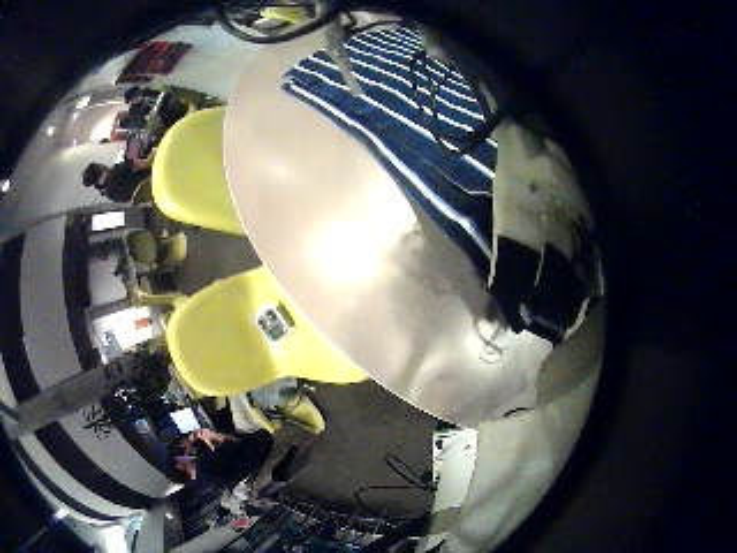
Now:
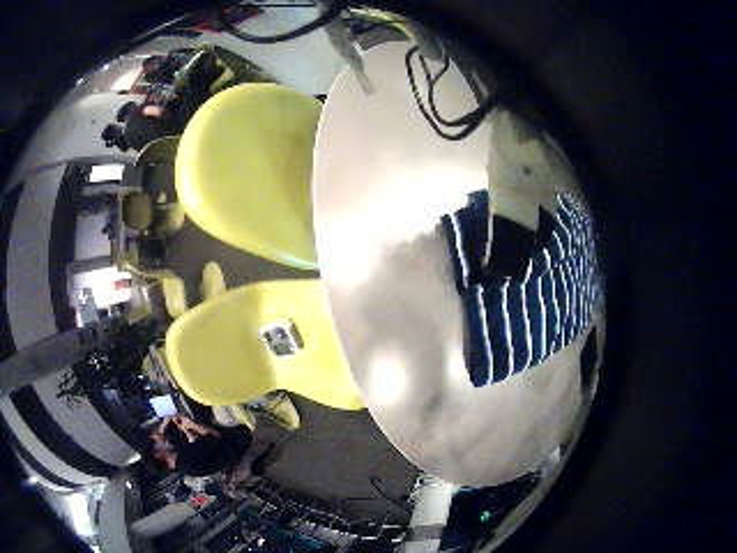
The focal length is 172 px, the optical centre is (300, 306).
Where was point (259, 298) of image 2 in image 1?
[247, 285]
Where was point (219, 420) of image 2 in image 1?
[240, 428]
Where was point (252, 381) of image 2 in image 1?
[252, 365]
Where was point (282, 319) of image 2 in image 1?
[271, 302]
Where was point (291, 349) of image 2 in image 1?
[283, 329]
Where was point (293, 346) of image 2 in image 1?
[284, 326]
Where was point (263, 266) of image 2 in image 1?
hidden
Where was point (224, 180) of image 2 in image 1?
[186, 181]
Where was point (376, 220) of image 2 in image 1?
[257, 152]
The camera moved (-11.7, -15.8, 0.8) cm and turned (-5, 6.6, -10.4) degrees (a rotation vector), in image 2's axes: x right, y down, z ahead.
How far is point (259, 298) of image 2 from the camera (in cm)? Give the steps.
In image 1: (247, 285)
Lens distortion: small
Corrected for the turn = (247, 285) rotated by (5, -6.6, 10.4) degrees = (230, 257)
Shift in y = 257 − 298 = -41 px
Pixels from centre = 257 − 306 = -49 px
Depth = (focal length × move down − pixels from centre × move ahead) / shift = (172 × (-15.8) − (-49) × 0.8) / (-41) = (-2717.6 − (-39.2)) / (-41) = -2678.4 / (-41) = 65.3 cm
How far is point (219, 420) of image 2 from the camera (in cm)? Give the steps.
In image 1: (240, 428)
Lens distortion: too large to triangulate
Depth ≈ 103.1 cm
